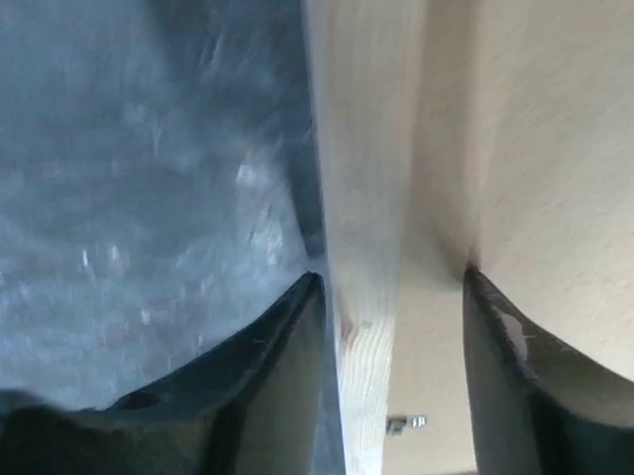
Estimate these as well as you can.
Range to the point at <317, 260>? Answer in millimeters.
155 millimeters
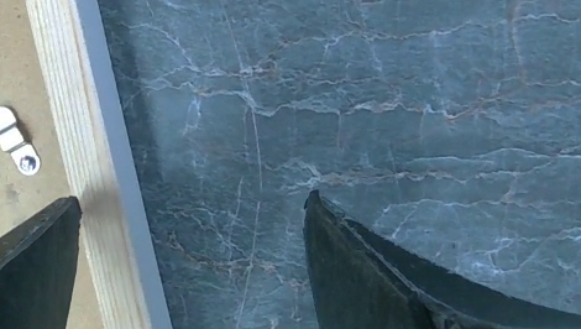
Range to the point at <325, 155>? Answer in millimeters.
169 millimeters
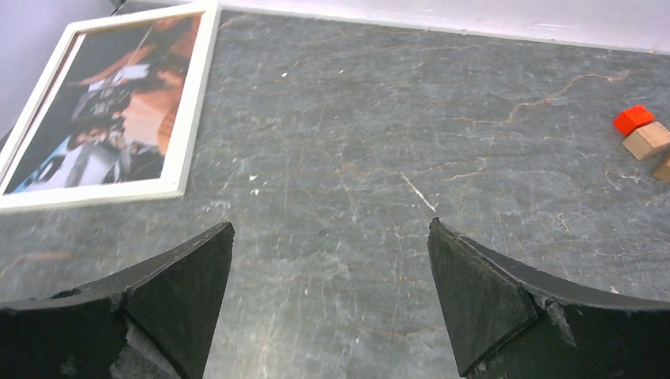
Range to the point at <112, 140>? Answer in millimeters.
563 millimeters
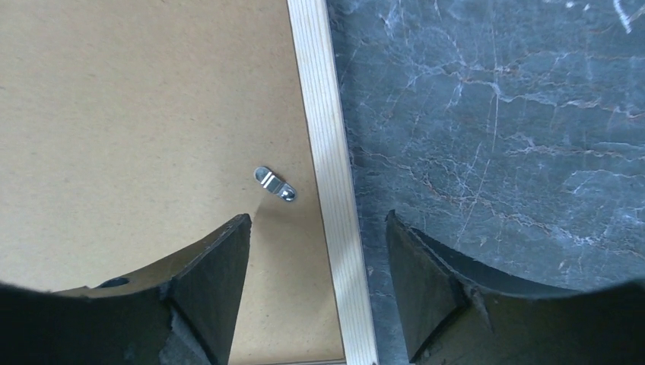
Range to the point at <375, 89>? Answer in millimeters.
156 millimeters
